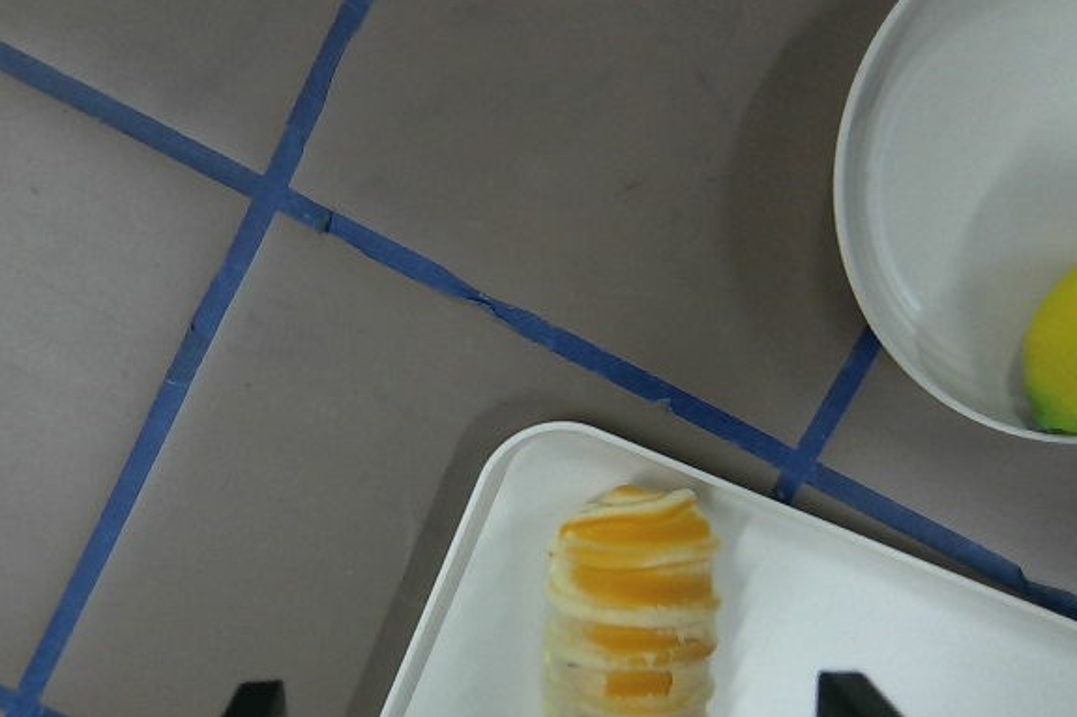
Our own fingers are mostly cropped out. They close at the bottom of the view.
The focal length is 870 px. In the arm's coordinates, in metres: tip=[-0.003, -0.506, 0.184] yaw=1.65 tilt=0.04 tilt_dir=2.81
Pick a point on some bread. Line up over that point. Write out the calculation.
Bread: pixel (630, 633)
Going straight down, the gripper lands at: (506, 489)
Error right in the image ~ 0.042 m
Error up in the image ~ -0.047 m
Image right, in the arm's axes = (cos(yaw), sin(yaw)) = (cos(1.65), sin(1.65)) = (-0.079, 0.997)
Image up, in the arm's axes = (-sin(yaw), cos(yaw)) = (-0.997, -0.079)
Move = error right * image right + error up * image up = 0.042 * (-0.079, 0.997) + (-0.047) * (-0.997, -0.079) = (0.044, 0.046) m
New position = tip + move = (-0.003, -0.506) + (0.044, 0.046) = (0.041, -0.460) m
Distance to move = sqrt(0.044**2 + 0.046**2) = 0.064 m
Lined up before the move (within 0.02 m)? 0.064 >= 0.02, so no
